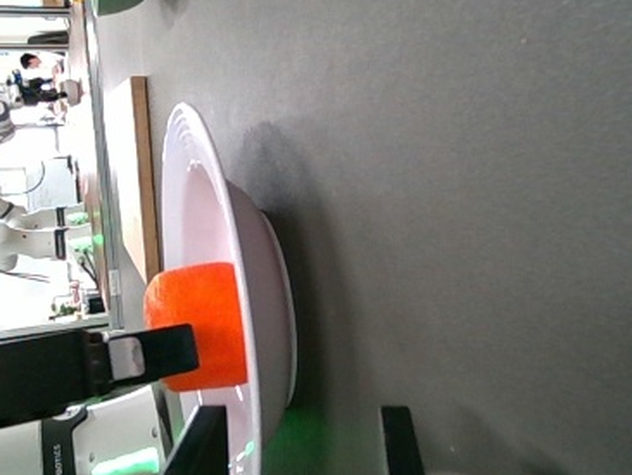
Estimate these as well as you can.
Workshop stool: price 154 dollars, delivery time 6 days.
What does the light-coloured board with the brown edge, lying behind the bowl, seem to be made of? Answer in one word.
Wood
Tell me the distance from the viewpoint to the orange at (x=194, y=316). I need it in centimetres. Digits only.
30.9
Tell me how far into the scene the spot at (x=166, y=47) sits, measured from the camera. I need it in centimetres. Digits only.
57.3
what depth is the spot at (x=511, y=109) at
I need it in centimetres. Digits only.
14.8
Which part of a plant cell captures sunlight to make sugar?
The chloroplast captures sunlight to make sugar.
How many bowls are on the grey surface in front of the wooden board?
Just one
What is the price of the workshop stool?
The workshop stool costs 154 dollars.
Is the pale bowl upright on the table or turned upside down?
Upright on the table
